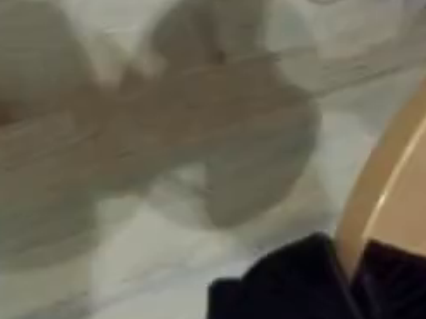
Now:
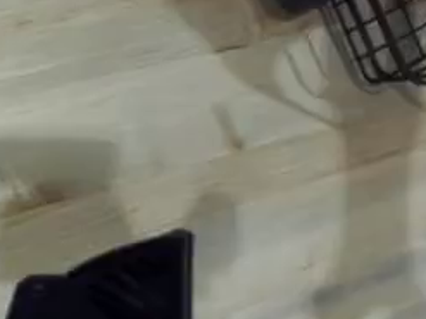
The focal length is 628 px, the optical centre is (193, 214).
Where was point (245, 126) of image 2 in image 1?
[229, 36]
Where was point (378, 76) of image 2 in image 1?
out of view
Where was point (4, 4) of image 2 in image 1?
out of view
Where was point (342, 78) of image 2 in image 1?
out of view
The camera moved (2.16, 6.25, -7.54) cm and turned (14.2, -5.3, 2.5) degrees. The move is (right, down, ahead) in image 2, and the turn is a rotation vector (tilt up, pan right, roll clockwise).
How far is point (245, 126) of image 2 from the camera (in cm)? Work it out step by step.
Match in image 1: (229, 36)
Lens distortion: small
With the camera's turn undone = (229, 36) rotated by (-14.2, 5.3, -2.5) degrees = (281, 193)
Parallax in y = 193 - 126 = 67 px
Pixels from centre = 193 - 214 = -21 px
Depth = (focal length * move down - pixels from centre * move ahead) / parallax = (628 * 6.25 - (-21) * (-7.54)) / 67 = (3925 - 158.34) / 67 = 3766.66 / 67 = 56.2 cm
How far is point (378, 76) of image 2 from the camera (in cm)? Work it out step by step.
Match in image 1: out of view, so can't triangulate
Depth: about 60.0 cm
